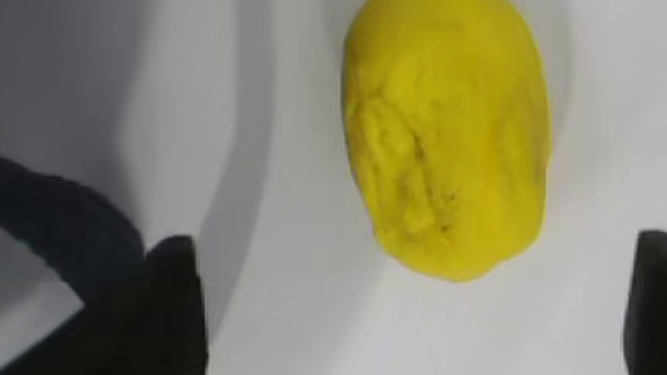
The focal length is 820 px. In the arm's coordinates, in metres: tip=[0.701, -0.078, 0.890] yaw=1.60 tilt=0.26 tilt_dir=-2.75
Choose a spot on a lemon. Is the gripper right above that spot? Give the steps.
Lemon: pixel (447, 123)
Where the gripper would land: (430, 184)
Error right in the image ≈ 0.003 m
Error up in the image ≈ 0.014 m
Image right, in the arm's axes = (cos(yaw), sin(yaw)) = (cos(1.60), sin(1.60)) = (-0.029, 1.000)
Image up, in the arm's axes = (-sin(yaw), cos(yaw)) = (-1.000, -0.029)
Move = error right × image right + error up × image up = 0.003 × (-0.029, 1.000) + 0.014 × (-1.000, -0.029) = (-0.014, 0.003) m
New position = tip + move = (0.701, -0.078) + (-0.014, 0.003) = (0.687, -0.075) m
Length of the move = √((-0.014)² + 0.003²) = 0.014 m
Lined up (within 0.02 m)? 0.014 < 0.02, so yes
